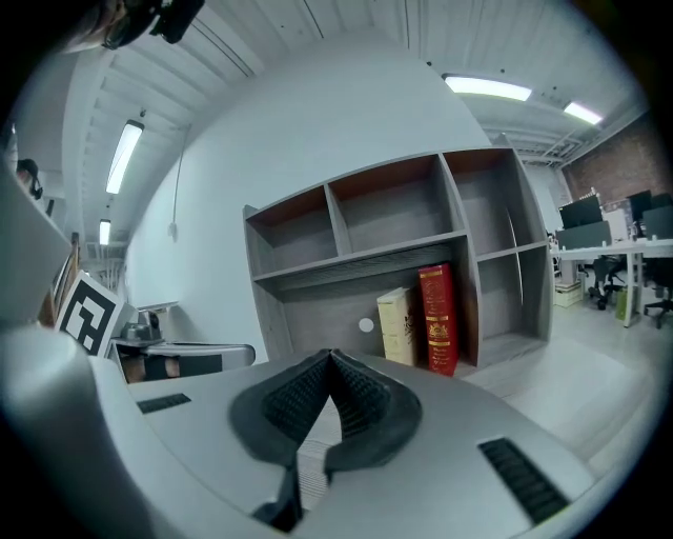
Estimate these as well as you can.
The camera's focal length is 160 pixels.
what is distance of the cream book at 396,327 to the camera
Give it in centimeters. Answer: 33.9 centimeters.
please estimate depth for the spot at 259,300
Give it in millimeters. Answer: 482 millimeters.
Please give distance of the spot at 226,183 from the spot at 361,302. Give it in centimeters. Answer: 88.1 centimeters.
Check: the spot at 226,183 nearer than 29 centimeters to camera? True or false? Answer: False.
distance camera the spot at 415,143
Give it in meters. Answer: 0.423 meters.
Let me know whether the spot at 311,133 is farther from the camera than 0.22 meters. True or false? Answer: True.
